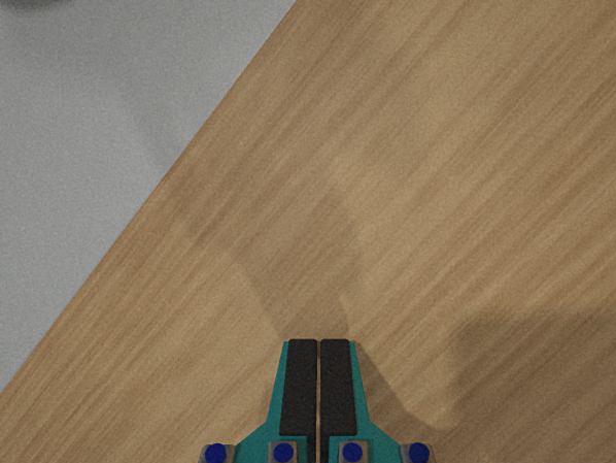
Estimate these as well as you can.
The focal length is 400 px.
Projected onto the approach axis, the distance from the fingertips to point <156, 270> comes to 2.9 cm.
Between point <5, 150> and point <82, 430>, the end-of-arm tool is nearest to point <82, 430>.
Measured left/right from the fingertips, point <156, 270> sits 5.9 cm left.
